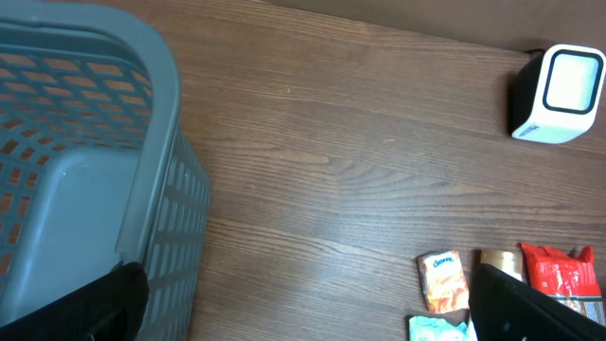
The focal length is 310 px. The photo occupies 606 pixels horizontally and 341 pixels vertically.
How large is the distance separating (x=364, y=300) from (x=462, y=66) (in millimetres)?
413

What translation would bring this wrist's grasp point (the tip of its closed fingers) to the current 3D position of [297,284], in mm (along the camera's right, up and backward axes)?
(-8, -124, -336)

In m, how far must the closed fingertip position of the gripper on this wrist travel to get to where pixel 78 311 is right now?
0.057

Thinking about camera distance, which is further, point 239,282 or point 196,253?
point 239,282

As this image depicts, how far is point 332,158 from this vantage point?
1.560 ft

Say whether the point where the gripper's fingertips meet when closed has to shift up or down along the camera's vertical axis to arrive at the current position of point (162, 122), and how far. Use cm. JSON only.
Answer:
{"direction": "up", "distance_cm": 6.3}

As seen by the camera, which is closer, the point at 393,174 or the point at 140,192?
the point at 140,192

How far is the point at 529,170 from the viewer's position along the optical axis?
478 mm

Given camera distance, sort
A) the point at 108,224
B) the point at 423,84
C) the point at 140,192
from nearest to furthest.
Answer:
the point at 140,192, the point at 108,224, the point at 423,84

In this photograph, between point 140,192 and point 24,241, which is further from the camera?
point 24,241

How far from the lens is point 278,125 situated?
19.13 inches

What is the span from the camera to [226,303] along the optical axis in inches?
16.67

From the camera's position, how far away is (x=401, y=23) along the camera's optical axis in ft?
1.744

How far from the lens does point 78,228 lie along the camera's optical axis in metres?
0.411

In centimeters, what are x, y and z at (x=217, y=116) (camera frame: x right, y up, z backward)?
(-13.8, 8.7, -48.6)

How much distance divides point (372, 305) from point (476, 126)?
1.065 ft

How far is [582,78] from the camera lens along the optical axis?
1.401 feet

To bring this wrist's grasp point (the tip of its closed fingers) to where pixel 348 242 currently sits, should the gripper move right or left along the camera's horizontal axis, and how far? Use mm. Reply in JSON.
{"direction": "right", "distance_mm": 65}

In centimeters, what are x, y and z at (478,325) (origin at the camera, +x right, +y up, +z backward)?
(4.8, -4.2, -8.3)

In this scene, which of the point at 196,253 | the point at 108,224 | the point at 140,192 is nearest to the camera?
the point at 140,192

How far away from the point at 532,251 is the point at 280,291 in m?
0.363

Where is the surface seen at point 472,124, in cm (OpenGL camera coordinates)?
(27.1, 7.7, -49.4)

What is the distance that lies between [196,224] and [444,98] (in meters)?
0.426

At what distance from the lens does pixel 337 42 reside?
0.524m

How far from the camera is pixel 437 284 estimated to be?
0.410 metres

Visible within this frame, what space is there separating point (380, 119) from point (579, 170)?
32.5 cm

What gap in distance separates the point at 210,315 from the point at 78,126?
0.293 m
